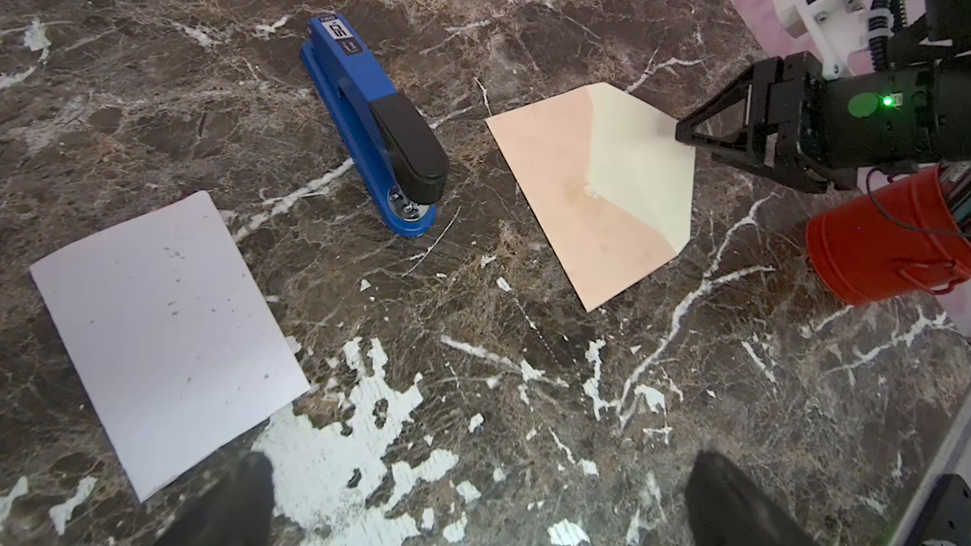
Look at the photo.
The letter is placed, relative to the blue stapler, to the left in this shot.
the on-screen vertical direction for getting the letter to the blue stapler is up
